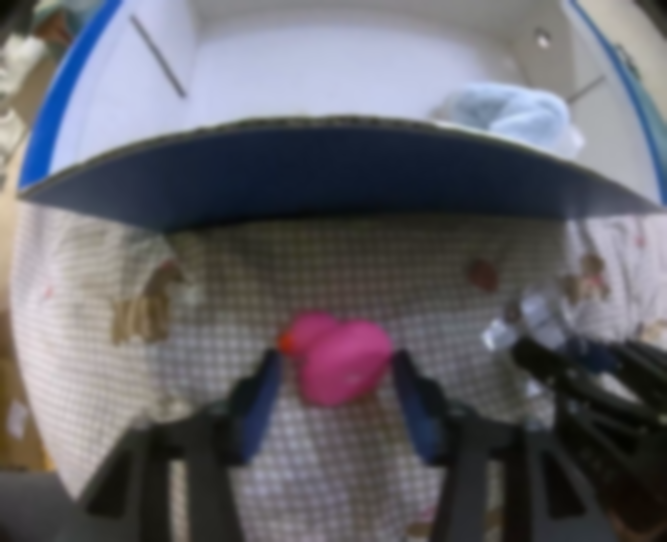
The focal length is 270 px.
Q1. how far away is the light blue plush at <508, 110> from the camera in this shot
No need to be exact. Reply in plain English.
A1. Around 0.10 m.

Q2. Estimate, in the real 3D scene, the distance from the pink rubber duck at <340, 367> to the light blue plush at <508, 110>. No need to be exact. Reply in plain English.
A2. 0.15 m or so.

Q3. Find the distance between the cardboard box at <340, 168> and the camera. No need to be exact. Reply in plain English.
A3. Looks like 0.07 m.

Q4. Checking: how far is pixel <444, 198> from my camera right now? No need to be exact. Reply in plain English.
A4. About 0.12 m from the camera.

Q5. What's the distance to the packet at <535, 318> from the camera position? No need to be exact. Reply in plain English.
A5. 0.14 m, roughly.

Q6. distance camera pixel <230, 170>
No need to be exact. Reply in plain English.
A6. Roughly 0.07 m from the viewpoint.

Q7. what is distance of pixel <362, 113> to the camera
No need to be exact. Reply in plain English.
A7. Around 0.17 m.

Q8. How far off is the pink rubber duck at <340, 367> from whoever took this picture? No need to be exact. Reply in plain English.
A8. Estimated at 0.10 m.

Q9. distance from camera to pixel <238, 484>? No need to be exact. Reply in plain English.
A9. Roughly 0.09 m.

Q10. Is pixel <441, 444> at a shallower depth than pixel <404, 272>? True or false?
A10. True.

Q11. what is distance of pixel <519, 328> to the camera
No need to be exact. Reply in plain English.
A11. I'd say 0.14 m.

